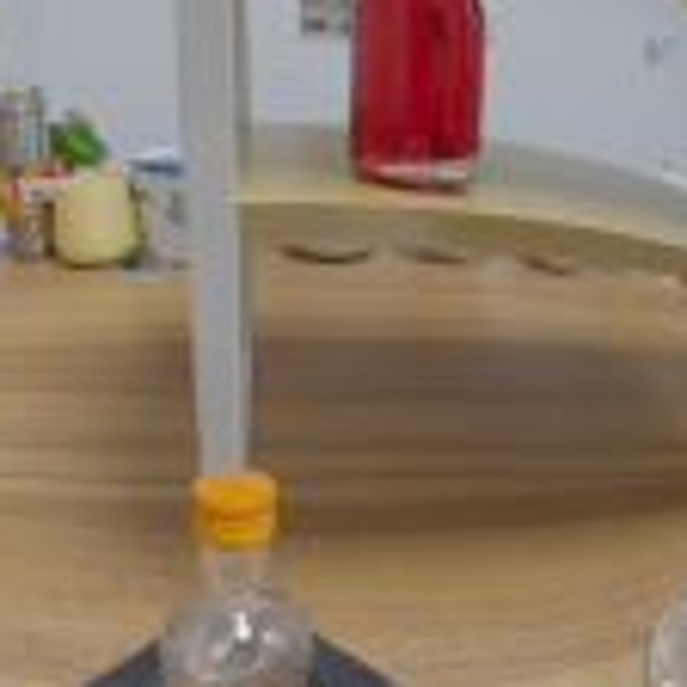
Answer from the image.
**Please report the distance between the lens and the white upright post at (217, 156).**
The z-distance from the camera to the white upright post at (217, 156) is 111 millimeters.

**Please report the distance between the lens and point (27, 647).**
The z-distance from the camera to point (27, 647) is 157 millimeters.

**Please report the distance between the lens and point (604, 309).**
The z-distance from the camera to point (604, 309) is 526 millimeters.

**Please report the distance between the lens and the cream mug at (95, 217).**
The z-distance from the camera to the cream mug at (95, 217) is 483 millimeters.

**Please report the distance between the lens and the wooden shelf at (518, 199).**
The z-distance from the camera to the wooden shelf at (518, 199) is 150 millimeters.

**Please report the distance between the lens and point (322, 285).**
The z-distance from the camera to point (322, 285) is 497 millimeters.

